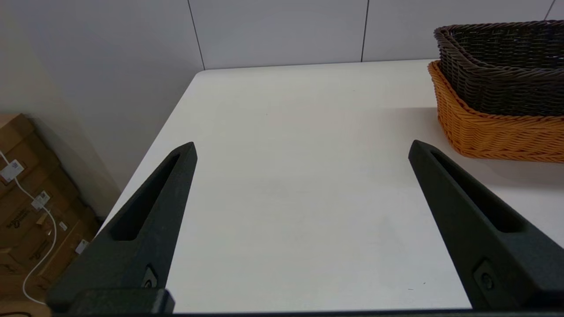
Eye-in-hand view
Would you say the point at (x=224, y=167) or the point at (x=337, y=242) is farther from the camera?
The point at (x=224, y=167)
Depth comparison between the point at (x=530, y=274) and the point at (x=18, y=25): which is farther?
The point at (x=18, y=25)
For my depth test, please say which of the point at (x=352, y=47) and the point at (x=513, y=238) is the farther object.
The point at (x=352, y=47)
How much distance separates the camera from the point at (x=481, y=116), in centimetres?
37.7 centimeters
